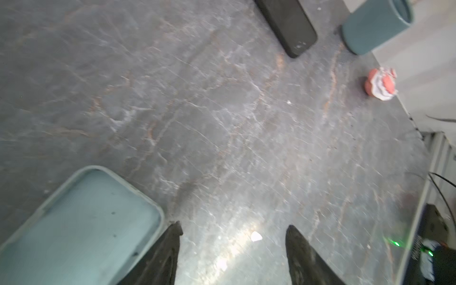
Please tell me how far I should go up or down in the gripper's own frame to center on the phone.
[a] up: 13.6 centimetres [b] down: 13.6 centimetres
[a] up: 13.6 centimetres
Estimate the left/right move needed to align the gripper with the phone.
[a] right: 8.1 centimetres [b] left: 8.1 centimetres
[a] right: 8.1 centimetres
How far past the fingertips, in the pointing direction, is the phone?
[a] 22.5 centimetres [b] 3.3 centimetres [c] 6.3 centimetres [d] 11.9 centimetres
[a] 22.5 centimetres
